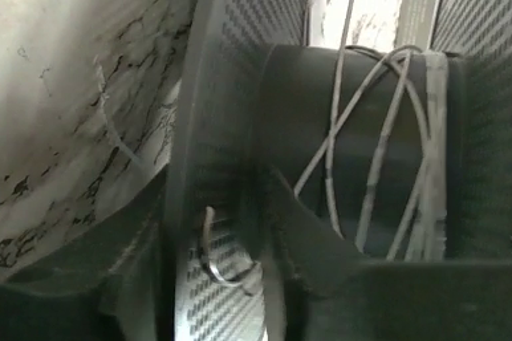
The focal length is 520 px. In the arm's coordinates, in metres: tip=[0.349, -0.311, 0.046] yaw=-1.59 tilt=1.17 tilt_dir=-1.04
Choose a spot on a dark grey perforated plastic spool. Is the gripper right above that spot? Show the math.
Dark grey perforated plastic spool: at (495, 20)
Going straight down, the gripper lands at: (220, 175)
Error right in the picture ≈ 0.034 m
Error up in the picture ≈ 0.044 m
Picture right, in the arm's axes = (cos(yaw), sin(yaw)) = (cos(-1.59), sin(-1.59)) = (-0.019, -1.000)
Picture up, in the arm's axes = (-sin(yaw), cos(yaw)) = (1.000, -0.019)
Move = error right × picture right + error up × picture up = 0.034 × (-0.019, -1.000) + 0.044 × (1.000, -0.019) = (0.043, -0.035) m
New position = tip + move = (0.349, -0.311) + (0.043, -0.035) = (0.392, -0.346) m
Length of the move = √(0.043² + (-0.035)²) = 0.055 m
Lined up (within 0.02 m)? 0.055 ≥ 0.02, so no
